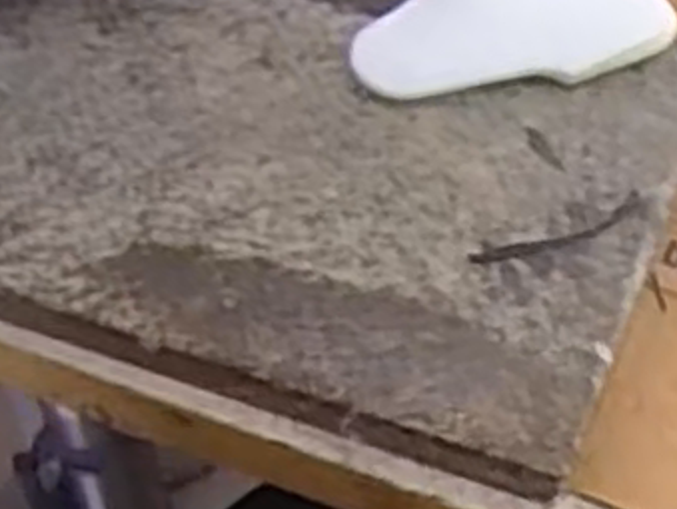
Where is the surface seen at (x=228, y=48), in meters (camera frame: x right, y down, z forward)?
(-0.058, -0.109, 0.726)

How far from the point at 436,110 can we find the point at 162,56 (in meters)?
0.150

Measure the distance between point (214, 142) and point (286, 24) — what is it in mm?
95

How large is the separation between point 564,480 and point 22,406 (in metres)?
0.929

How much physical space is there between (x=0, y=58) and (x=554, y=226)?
1.011ft

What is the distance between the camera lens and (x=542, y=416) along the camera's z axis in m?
0.563

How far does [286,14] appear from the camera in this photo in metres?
0.741

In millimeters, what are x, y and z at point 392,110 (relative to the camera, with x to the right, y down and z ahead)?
(28, -73, 689)

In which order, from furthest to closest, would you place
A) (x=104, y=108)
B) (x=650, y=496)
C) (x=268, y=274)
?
1. (x=104, y=108)
2. (x=268, y=274)
3. (x=650, y=496)

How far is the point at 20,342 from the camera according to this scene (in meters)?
0.638

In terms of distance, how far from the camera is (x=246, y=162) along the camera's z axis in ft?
2.195

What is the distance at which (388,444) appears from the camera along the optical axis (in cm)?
57.8

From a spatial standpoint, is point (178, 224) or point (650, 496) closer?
point (650, 496)

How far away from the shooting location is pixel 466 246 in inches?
24.73

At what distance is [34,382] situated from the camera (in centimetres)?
64.7

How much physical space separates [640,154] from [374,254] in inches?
5.78

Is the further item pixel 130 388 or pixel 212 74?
pixel 212 74

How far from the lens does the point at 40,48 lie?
72.9 centimetres

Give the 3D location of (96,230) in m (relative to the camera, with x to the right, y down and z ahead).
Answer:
(-0.113, -0.011, 0.641)

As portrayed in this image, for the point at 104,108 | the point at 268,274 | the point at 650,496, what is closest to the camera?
the point at 650,496

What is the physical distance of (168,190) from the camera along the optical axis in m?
0.658

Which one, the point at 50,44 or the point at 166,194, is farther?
the point at 50,44

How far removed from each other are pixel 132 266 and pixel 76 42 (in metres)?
0.164
